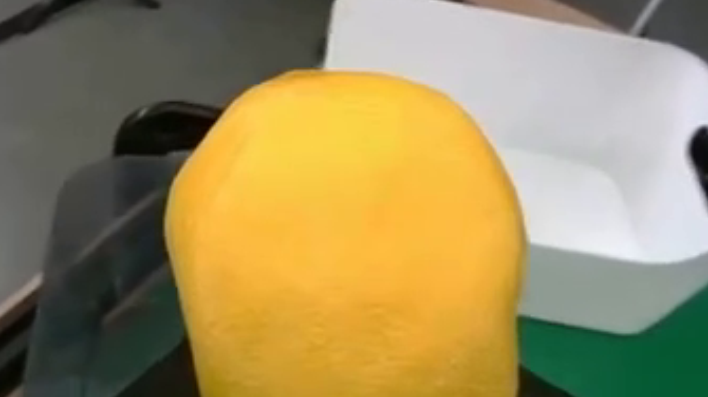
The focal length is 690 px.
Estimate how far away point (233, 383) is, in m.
0.076
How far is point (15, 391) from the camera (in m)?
0.282
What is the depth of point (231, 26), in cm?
205.4
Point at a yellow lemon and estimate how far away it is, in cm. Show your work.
Position in the image: (347, 248)
Edge pixels: (184, 317), (514, 317)
Size in pixels = 514 - 184 = 330 px
True size: about 3.8 cm
Depth = focal length * true size / size in pixels = 690 * 3.8 / 330 = 7.9 cm
